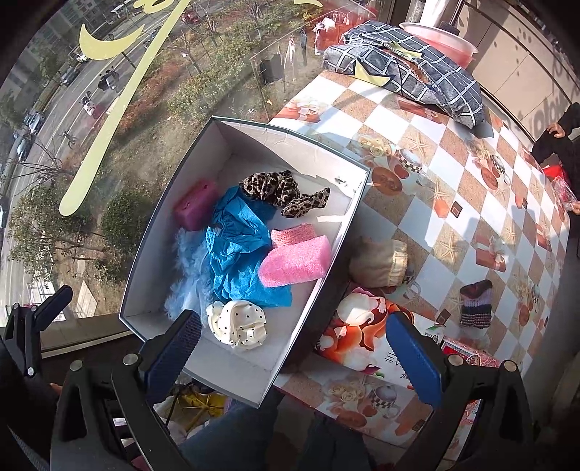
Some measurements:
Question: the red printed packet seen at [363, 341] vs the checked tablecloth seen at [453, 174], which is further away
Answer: the checked tablecloth

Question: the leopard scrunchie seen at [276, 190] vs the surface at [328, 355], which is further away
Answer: the leopard scrunchie seen at [276, 190]

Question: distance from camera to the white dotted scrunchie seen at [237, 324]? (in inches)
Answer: 9.6 inches

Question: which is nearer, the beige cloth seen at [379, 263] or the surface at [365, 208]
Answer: the beige cloth seen at [379, 263]

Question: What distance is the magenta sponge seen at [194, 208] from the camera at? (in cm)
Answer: 25.8 centimetres

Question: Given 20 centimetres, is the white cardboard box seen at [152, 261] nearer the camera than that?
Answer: no

